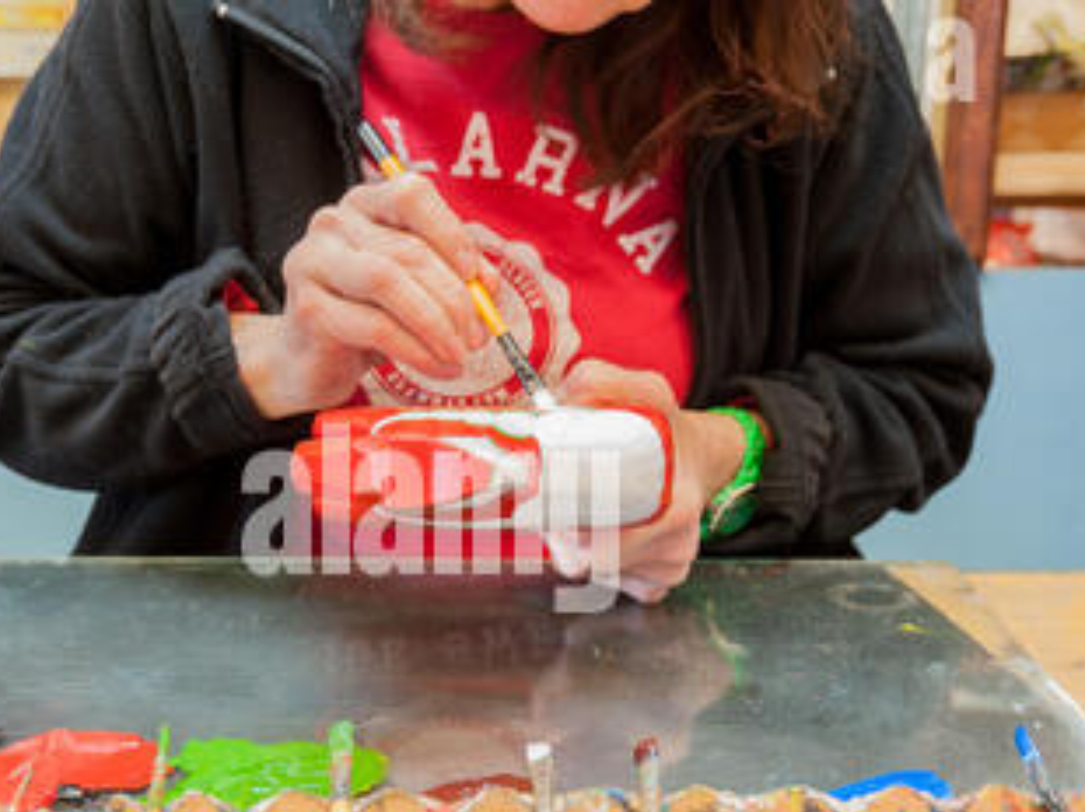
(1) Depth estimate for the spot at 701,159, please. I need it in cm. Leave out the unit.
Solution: 124.0
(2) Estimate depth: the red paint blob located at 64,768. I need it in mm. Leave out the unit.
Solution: 953
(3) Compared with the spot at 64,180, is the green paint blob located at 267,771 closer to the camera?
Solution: yes
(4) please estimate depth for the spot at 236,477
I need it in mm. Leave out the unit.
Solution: 1307
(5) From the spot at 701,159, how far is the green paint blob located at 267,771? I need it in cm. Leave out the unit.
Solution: 45.3
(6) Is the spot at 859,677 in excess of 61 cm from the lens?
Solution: yes
